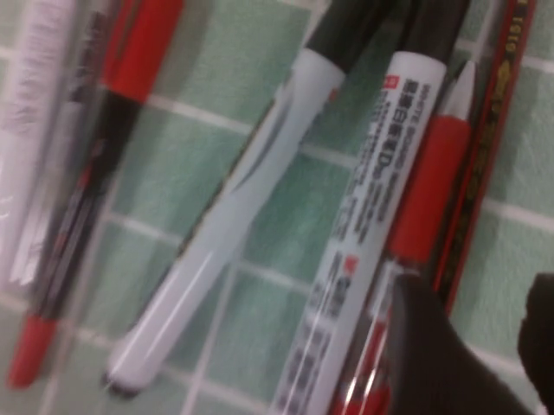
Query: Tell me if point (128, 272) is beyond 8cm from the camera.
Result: Yes.
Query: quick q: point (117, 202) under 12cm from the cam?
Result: No.
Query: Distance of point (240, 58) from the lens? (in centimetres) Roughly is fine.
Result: About 17cm.
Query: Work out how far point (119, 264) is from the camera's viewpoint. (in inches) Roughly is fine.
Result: Roughly 7in from the viewpoint.
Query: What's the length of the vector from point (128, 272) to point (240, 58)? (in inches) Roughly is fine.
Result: That's roughly 3in.
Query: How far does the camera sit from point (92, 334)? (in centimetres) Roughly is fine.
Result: Its depth is about 18cm.
